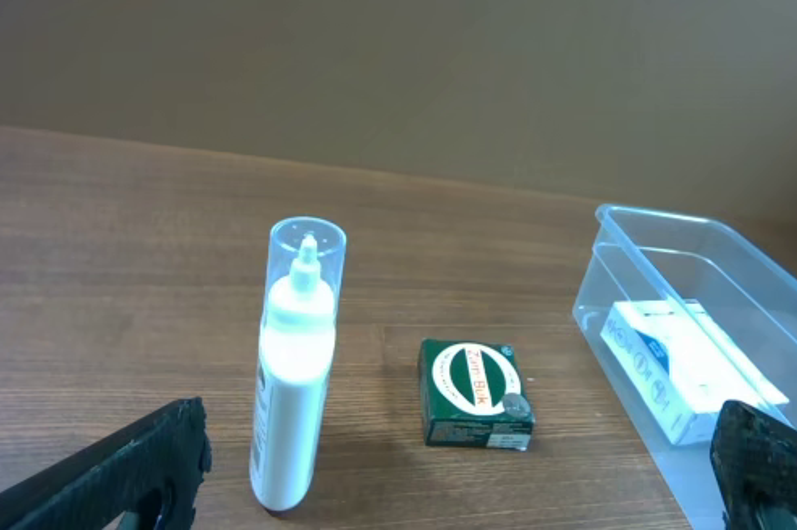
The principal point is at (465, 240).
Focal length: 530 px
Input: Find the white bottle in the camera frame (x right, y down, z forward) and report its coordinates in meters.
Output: -0.060, 0.000, 0.203
